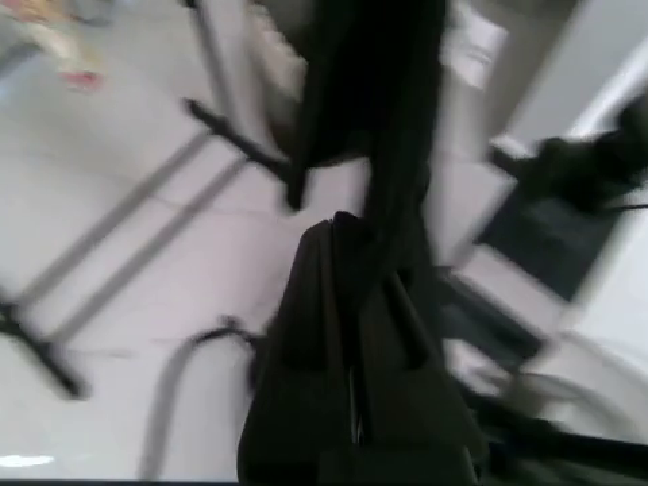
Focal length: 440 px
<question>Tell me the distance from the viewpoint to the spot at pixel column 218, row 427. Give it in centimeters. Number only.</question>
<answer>91.0</answer>
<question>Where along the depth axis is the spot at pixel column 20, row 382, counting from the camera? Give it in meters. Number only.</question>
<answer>0.931</answer>
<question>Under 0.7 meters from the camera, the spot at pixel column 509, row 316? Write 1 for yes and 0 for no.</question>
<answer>1</answer>
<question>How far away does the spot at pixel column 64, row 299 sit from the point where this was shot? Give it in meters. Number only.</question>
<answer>1.016</answer>
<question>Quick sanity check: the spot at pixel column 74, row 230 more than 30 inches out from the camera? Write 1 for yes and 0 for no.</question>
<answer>1</answer>
